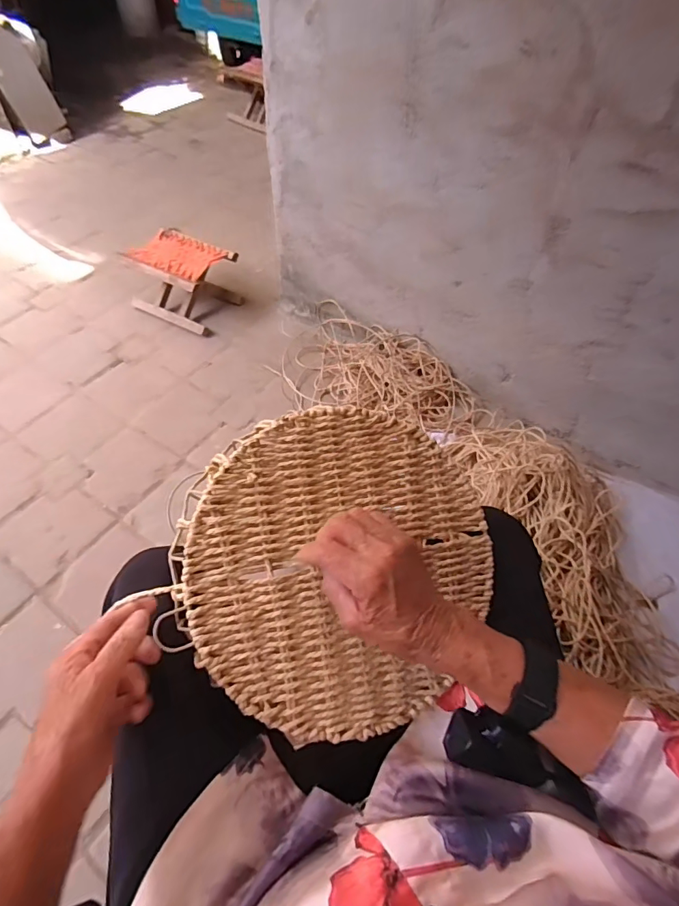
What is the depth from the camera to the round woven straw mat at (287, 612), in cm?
40.8
